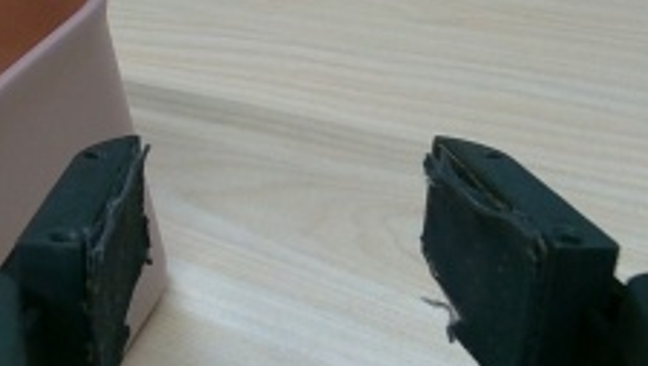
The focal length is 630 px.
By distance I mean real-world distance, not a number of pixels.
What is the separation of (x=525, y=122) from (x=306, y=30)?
13.4 centimetres

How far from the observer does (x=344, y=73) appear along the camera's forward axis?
13.25 inches

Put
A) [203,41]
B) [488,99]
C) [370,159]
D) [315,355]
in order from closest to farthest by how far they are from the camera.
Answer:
1. [315,355]
2. [370,159]
3. [488,99]
4. [203,41]

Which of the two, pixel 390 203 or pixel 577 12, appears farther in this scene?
pixel 577 12

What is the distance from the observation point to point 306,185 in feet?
0.916

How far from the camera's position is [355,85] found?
330mm

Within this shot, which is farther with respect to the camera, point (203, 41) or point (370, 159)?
point (203, 41)

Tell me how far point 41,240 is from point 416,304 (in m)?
0.186

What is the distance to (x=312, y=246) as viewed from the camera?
256mm

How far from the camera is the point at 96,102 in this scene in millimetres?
158

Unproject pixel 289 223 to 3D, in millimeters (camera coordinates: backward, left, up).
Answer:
(-264, 15, -17)

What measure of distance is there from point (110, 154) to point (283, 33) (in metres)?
0.288

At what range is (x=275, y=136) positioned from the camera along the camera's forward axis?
30.2 centimetres

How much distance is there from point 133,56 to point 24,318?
31.2 cm

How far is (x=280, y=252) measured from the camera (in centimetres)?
25.4

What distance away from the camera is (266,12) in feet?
1.254

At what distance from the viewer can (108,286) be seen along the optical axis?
0.243 ft

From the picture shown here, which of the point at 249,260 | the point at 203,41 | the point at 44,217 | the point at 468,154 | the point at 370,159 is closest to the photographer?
the point at 44,217

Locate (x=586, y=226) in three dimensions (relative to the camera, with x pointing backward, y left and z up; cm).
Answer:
(-7.9, -3.0, -0.5)

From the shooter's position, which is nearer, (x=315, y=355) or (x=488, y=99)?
(x=315, y=355)

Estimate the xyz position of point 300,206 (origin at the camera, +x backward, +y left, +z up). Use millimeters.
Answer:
(-271, 11, -10)

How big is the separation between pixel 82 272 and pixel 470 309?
53 millimetres

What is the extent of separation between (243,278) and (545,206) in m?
0.175
